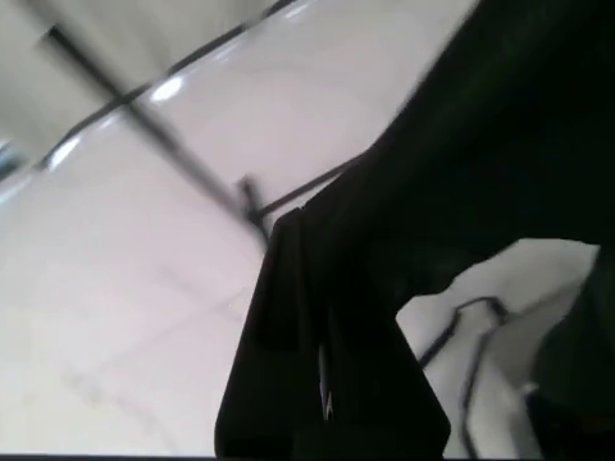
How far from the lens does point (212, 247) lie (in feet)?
3.798

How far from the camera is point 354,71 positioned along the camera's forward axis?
4.179 ft

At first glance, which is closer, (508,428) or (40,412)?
(508,428)

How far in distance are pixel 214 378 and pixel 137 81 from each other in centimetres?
104.5

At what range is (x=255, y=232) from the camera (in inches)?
44.89

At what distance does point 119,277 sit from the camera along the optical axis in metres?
1.199

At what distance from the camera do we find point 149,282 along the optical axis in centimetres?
116.6

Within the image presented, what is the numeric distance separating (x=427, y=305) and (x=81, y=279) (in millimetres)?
1008

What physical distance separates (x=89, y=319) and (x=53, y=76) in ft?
2.643

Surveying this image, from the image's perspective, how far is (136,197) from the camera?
1308 millimetres

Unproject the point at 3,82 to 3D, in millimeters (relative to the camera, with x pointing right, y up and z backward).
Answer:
(-966, 472, -1228)

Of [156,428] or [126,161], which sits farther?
[126,161]

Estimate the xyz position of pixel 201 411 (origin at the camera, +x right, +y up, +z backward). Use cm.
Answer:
(-25.7, -44.0, -98.3)

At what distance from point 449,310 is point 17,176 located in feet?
5.111

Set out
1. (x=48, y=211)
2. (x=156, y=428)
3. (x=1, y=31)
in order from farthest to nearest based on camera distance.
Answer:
(x=48, y=211) → (x=1, y=31) → (x=156, y=428)

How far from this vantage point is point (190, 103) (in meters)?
1.399

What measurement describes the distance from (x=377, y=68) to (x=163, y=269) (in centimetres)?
86.3

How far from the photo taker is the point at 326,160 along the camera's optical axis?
1176mm

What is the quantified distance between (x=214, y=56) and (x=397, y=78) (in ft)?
2.132

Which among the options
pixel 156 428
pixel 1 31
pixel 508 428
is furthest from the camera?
pixel 1 31

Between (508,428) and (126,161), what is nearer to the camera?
(508,428)

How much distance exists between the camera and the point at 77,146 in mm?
1463

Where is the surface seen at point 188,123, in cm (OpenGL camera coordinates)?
(-39.9, 35.8, -136.8)
